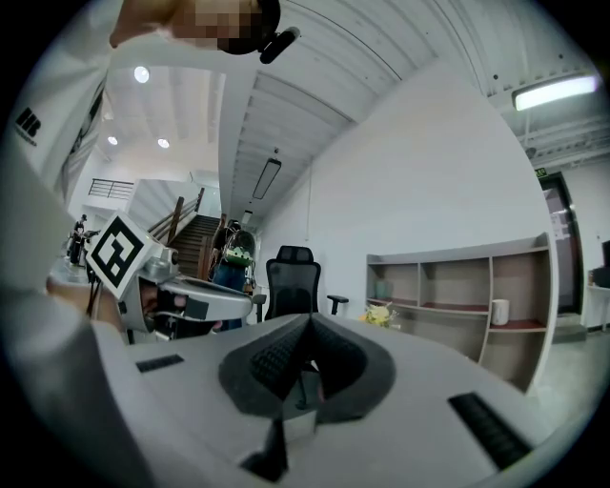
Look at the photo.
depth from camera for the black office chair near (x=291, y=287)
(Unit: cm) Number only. 130.0
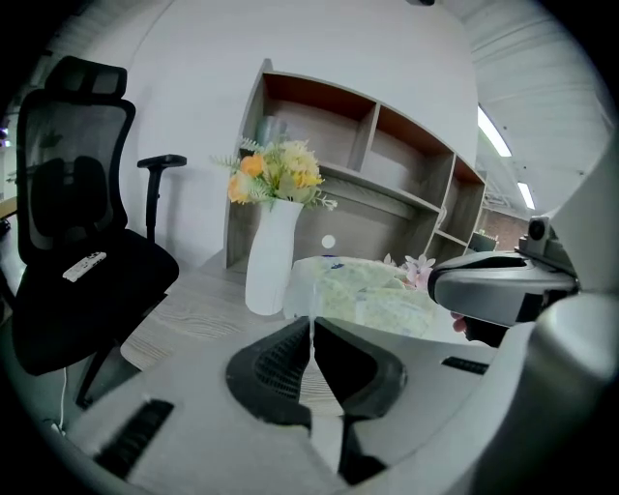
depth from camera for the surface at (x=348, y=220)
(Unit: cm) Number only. 51.4
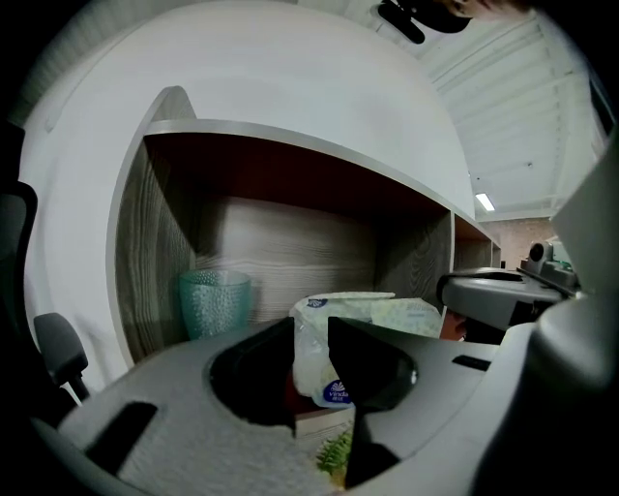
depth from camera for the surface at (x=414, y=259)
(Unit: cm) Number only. 18.7
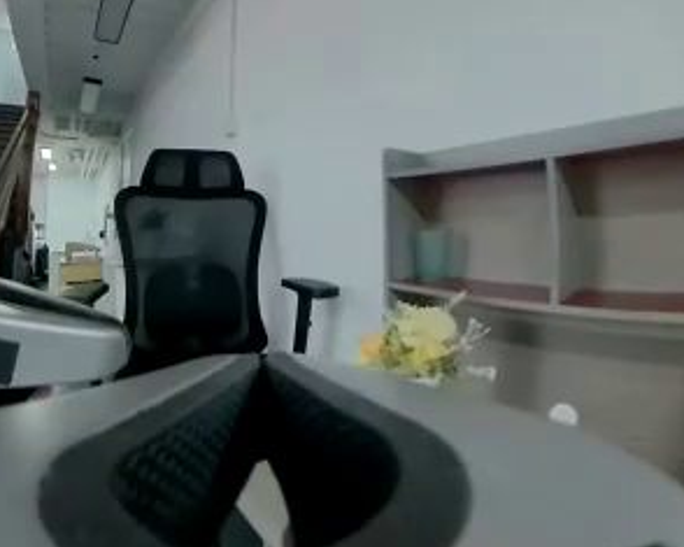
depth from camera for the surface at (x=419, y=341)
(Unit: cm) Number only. 52.4
